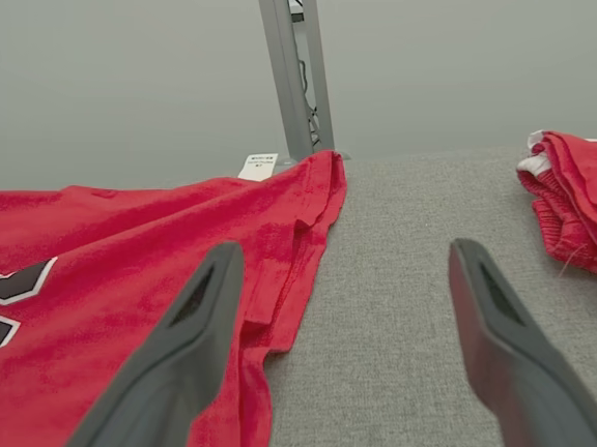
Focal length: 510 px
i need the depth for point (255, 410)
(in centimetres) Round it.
Around 20 cm.
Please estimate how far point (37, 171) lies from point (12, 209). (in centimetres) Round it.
Around 48 cm.
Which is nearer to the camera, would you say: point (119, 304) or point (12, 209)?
Point (119, 304).
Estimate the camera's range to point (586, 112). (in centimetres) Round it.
Around 65 cm.
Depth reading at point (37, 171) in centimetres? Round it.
Around 78 cm.
